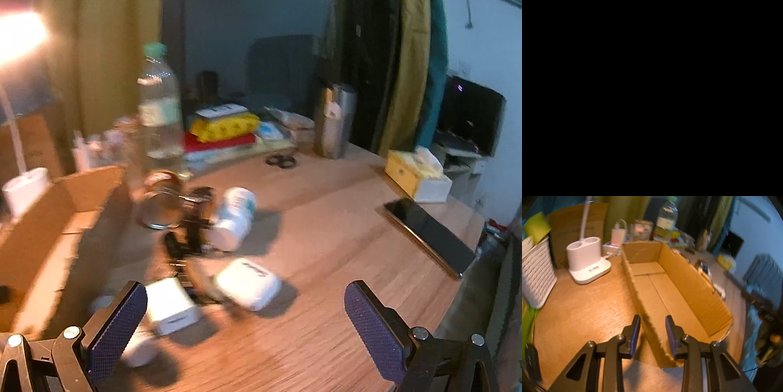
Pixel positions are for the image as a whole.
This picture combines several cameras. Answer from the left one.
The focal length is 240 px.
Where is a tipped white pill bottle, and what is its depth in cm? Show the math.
Location: (234, 222)
Endpoints: (214, 214), (251, 227)
Span in the image = √((251 − 214)² + (227 − 214)²) = 39 px
Actual span ≈ 4.2 cm
Depth = focal length × actual span / span in the image = 240 × 4.2 / 39 = 25.8 cm
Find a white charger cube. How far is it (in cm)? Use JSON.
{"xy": [171, 307], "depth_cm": 17.3}
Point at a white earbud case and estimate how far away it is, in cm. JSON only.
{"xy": [249, 284], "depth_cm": 20.2}
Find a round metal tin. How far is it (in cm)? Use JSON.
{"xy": [162, 206], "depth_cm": 28.2}
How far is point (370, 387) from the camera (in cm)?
13.1
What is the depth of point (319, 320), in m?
0.190
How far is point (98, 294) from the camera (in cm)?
18.9
